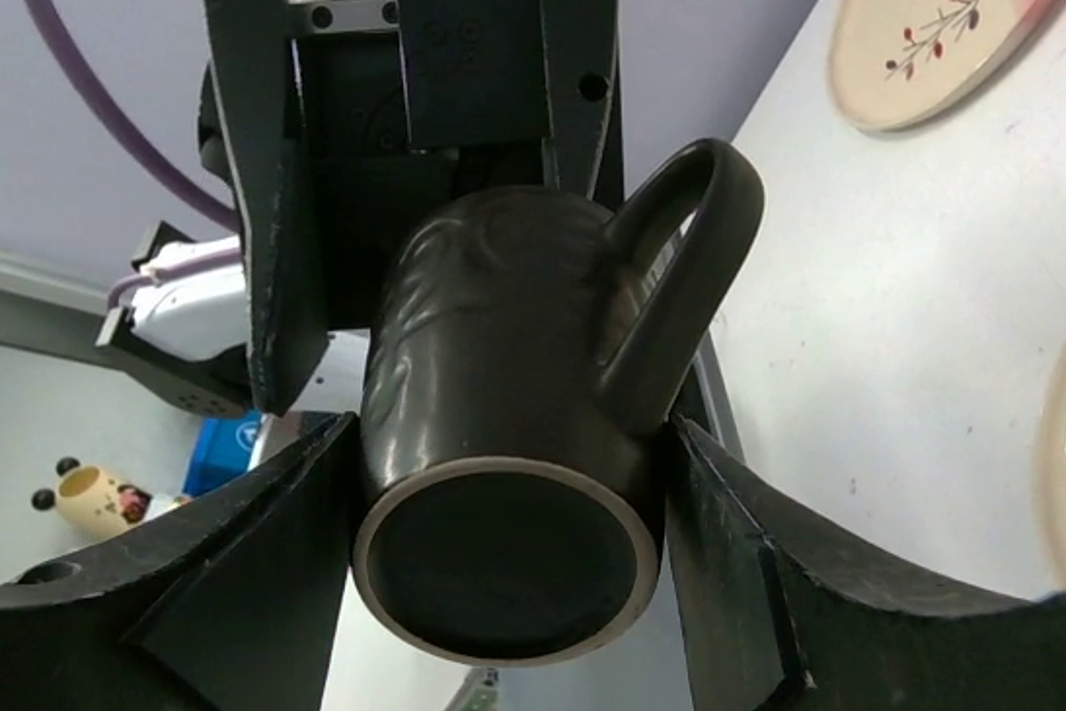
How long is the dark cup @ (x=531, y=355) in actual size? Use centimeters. 9.5 centimeters
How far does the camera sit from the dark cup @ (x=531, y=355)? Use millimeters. 127 millimeters
